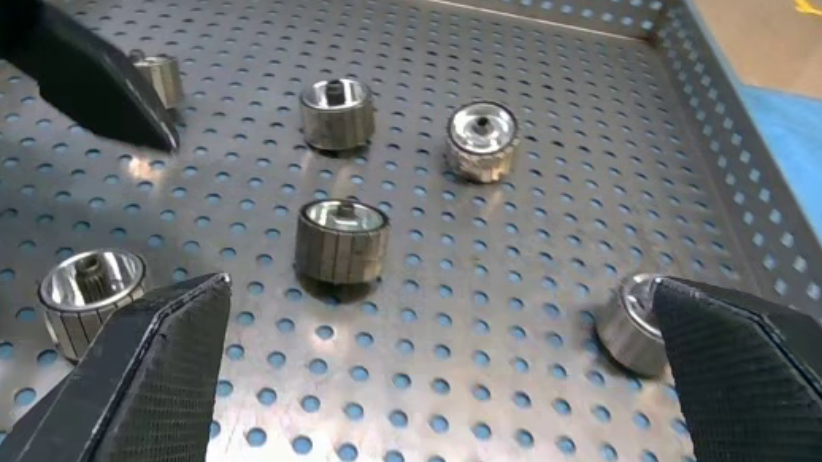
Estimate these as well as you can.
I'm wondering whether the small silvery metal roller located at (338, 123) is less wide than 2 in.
Yes.

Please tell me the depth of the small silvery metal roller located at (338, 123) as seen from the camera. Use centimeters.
28.8 cm.

